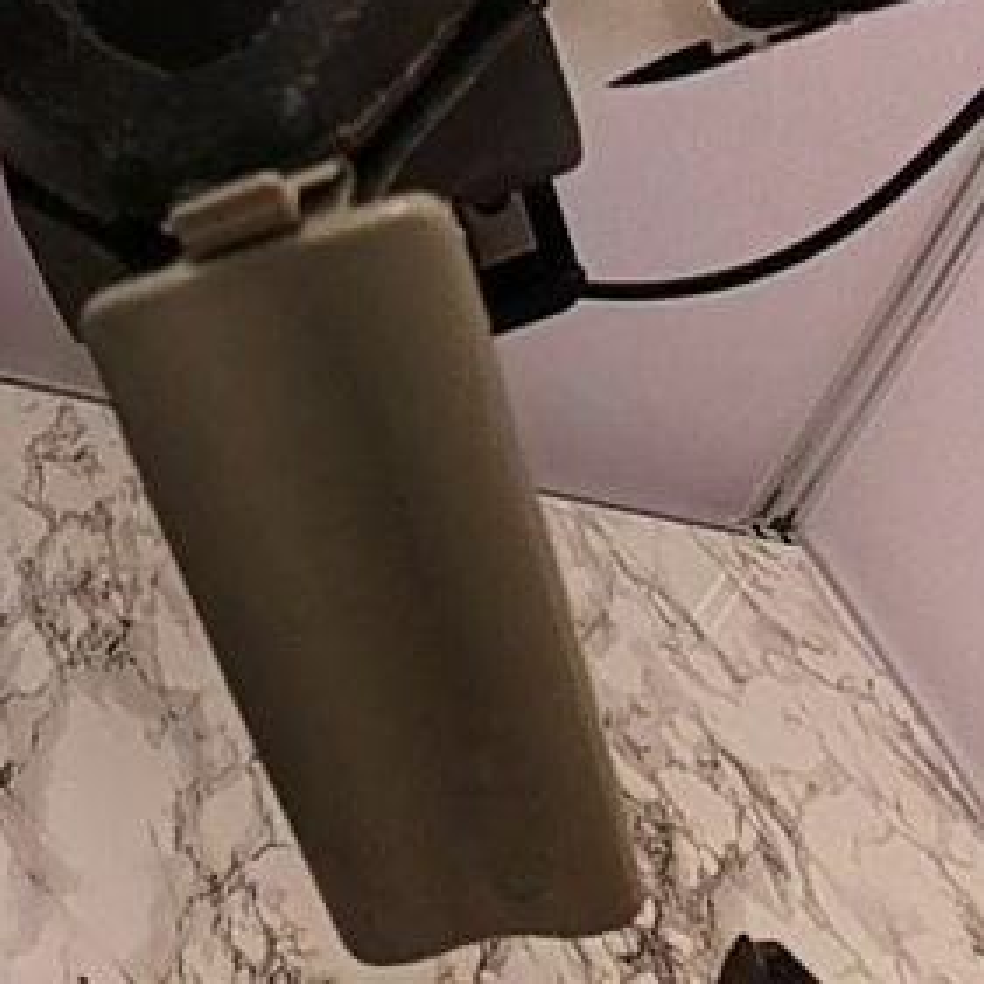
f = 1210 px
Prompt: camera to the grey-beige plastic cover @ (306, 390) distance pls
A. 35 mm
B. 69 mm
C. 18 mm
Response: B

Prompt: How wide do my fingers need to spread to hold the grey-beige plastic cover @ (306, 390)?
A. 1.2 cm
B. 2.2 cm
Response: B

